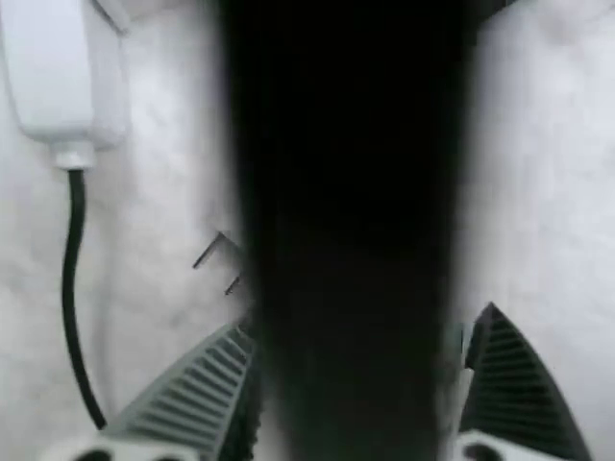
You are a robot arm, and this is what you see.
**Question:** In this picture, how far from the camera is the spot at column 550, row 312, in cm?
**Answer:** Around 13.6 cm

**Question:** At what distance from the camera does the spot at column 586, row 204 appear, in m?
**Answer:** Around 0.131 m

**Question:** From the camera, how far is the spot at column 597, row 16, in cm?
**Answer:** Around 12.4 cm

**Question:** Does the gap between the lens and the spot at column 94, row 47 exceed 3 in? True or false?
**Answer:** True

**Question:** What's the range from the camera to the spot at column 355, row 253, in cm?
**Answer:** Around 13.8 cm

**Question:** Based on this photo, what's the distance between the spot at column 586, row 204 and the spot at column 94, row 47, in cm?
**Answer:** Around 14.6 cm

